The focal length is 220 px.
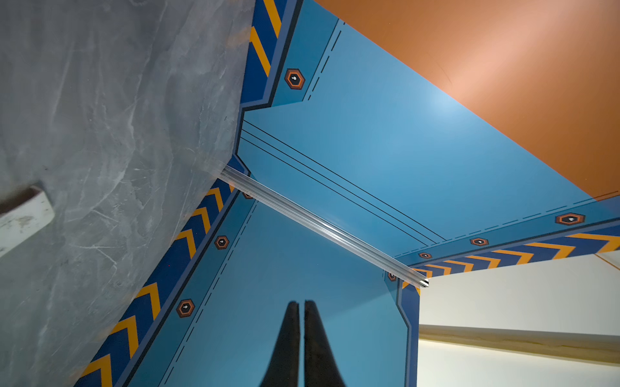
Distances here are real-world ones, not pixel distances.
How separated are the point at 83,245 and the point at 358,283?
0.81 metres

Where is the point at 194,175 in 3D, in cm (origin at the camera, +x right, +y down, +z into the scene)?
(-24.7, -3.1, 49.9)

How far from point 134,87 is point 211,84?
0.540 ft

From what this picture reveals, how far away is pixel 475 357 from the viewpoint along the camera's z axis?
1.69 m

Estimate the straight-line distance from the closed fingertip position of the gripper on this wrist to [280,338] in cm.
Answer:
1.2

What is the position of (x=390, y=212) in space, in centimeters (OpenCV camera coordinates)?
(28.2, 6.8, 69.6)

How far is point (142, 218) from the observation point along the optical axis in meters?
0.36

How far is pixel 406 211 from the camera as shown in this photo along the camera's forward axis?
667 millimetres

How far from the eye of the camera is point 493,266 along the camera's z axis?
726 millimetres

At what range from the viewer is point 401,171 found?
1.831 feet

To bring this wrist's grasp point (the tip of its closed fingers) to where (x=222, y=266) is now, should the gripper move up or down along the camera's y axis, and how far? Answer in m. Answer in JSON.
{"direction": "down", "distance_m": 0.181}

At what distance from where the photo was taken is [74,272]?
26.7 cm

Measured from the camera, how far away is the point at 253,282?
71.4 cm

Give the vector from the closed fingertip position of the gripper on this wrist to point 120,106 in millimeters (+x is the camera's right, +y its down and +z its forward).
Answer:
(-178, -128, 120)

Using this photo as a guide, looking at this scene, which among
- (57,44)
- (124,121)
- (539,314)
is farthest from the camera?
(539,314)

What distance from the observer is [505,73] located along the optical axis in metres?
0.34

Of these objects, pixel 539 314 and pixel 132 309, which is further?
pixel 539 314

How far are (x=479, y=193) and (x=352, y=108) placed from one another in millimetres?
367

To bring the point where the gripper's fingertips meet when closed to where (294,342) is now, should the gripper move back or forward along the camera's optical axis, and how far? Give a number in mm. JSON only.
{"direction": "back", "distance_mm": 22}

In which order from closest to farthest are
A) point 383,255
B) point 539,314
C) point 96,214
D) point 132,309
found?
point 96,214 < point 132,309 < point 383,255 < point 539,314

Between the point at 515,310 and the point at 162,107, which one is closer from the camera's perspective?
the point at 162,107

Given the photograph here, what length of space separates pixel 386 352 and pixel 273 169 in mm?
733

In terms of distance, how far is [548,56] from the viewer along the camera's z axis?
1.004 ft

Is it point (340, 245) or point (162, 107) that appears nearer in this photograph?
point (162, 107)

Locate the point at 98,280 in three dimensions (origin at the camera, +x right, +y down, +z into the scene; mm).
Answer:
(-307, 128, 327)

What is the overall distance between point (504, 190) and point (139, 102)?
0.69m

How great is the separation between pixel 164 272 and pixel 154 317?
0.353 feet
